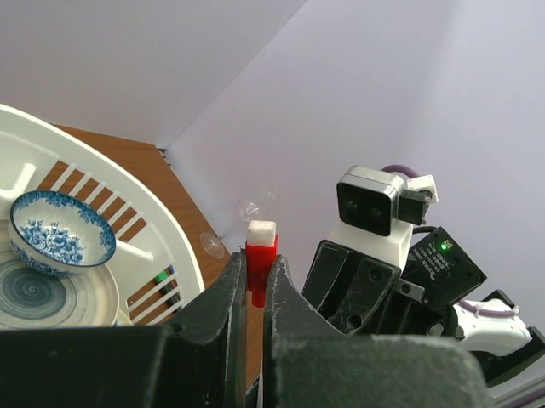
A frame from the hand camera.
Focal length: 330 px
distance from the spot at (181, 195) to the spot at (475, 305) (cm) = 72.4
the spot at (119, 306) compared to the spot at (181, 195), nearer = spot at (119, 306)
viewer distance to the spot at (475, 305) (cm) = 41.3
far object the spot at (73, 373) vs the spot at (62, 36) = spot at (62, 36)
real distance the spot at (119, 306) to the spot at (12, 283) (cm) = 16.1
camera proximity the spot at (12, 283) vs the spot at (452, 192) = spot at (12, 283)
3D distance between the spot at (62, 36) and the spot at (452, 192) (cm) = 83.2
